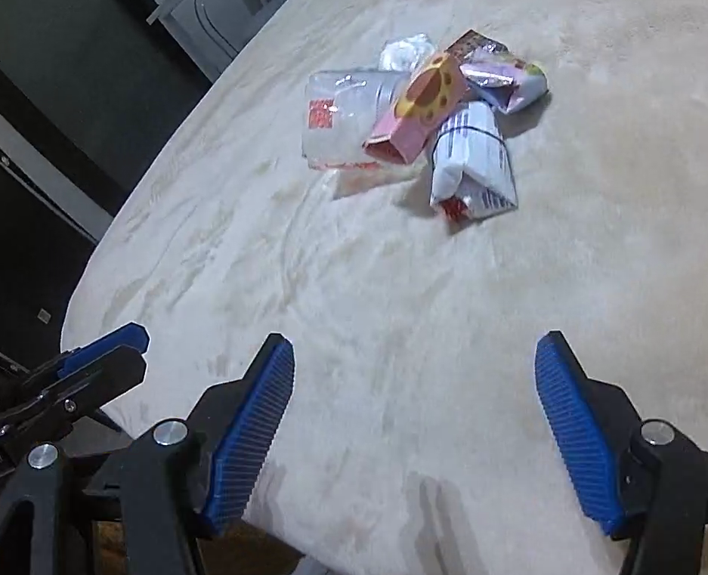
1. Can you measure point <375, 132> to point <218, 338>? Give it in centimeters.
18.4
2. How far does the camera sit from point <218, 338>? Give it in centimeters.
32.1
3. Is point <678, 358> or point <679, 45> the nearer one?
point <678, 358>
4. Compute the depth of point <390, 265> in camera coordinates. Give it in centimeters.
24.9
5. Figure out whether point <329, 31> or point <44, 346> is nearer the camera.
point <329, 31>
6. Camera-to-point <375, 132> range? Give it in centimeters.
22.6
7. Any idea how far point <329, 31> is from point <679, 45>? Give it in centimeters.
46.1
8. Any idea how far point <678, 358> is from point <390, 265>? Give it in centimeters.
15.4
